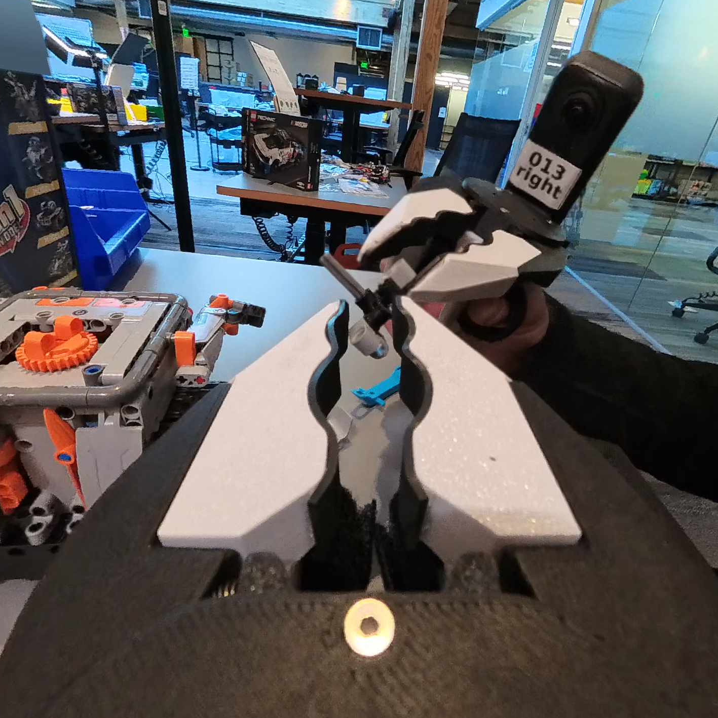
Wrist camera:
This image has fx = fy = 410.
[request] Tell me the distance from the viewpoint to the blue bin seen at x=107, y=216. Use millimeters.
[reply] around 587 mm
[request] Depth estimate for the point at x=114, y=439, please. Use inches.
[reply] around 6.5 in
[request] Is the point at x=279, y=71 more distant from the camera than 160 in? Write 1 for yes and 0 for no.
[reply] 0
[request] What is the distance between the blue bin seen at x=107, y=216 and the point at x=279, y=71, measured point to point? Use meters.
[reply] around 1.792 m
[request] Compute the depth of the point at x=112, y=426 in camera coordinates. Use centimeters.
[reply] around 16.5 cm
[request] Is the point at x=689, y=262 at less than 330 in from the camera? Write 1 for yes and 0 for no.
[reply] 1
